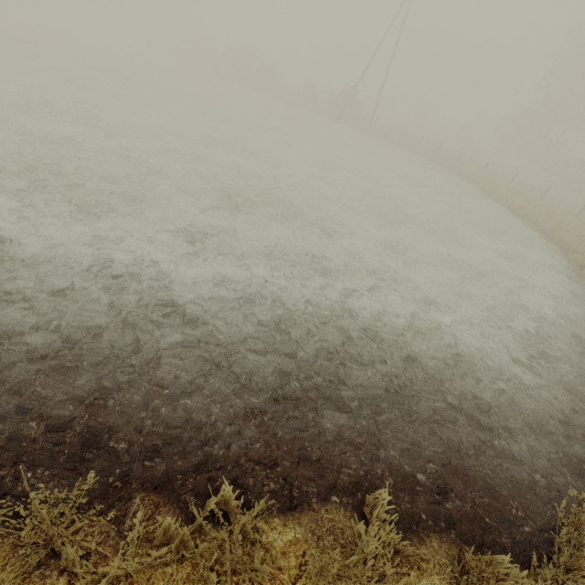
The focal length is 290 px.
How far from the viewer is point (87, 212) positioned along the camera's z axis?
218 inches

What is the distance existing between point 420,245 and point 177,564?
29.5 feet

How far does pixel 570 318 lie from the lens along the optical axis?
739 cm

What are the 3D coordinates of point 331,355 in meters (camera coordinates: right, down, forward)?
(0.56, 0.90, 4.21)

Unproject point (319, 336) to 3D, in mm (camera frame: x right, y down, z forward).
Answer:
(410, 674, 4445)

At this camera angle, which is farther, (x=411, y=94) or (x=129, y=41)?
(x=411, y=94)

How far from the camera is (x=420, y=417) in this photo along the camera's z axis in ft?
12.3

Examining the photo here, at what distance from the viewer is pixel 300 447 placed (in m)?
3.01

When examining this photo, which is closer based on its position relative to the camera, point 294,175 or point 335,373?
point 335,373

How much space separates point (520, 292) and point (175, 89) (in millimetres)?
23950

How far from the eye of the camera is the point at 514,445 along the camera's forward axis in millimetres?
3783

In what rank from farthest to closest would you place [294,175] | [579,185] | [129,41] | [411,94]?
[411,94]
[129,41]
[579,185]
[294,175]

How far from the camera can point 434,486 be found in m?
3.06

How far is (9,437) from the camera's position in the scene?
2447 mm

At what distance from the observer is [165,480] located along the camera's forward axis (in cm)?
248

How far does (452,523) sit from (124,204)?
24.0ft

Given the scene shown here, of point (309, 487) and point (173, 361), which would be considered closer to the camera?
point (309, 487)

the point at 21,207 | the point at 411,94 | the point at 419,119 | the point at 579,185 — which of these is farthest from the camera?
the point at 411,94
